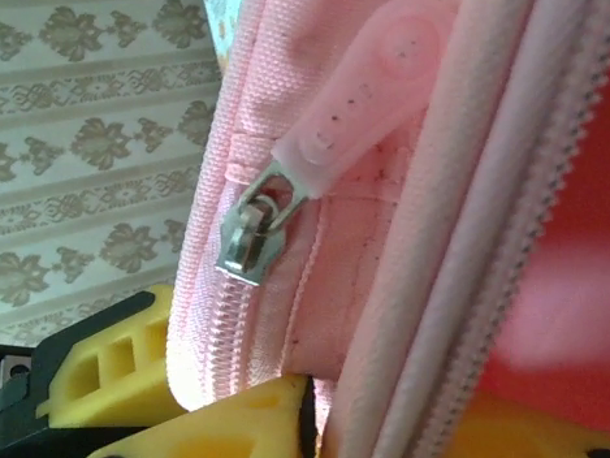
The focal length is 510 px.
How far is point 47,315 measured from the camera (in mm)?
665

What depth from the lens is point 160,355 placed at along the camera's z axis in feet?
0.430

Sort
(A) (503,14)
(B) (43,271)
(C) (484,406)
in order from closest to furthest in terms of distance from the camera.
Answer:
(A) (503,14), (C) (484,406), (B) (43,271)

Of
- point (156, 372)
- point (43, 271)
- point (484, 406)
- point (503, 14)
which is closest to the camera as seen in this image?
point (503, 14)

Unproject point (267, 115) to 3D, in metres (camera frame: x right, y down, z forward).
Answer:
(-0.007, -0.020, 0.091)

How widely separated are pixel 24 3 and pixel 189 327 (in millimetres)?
689

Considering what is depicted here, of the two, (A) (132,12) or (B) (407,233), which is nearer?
(B) (407,233)

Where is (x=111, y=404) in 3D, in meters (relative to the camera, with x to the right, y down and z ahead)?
(-0.047, 0.042, 0.130)

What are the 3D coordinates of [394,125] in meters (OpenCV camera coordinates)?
(0.015, -0.017, 0.083)

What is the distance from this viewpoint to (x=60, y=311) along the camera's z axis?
26.39 inches

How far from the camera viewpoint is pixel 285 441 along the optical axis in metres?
0.067

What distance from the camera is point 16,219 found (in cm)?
64.3

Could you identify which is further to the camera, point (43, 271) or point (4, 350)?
point (43, 271)

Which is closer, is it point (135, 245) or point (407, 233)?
point (407, 233)

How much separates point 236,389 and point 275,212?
31 mm

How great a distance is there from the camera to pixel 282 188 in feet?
0.299

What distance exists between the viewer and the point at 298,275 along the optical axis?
3.58 inches

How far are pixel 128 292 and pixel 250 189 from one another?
0.656 metres

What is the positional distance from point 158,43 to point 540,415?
0.717m

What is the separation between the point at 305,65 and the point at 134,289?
2.185 feet

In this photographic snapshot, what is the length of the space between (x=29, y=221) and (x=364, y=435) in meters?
0.680

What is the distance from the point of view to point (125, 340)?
0.138 metres

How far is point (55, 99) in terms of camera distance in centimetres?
64.9
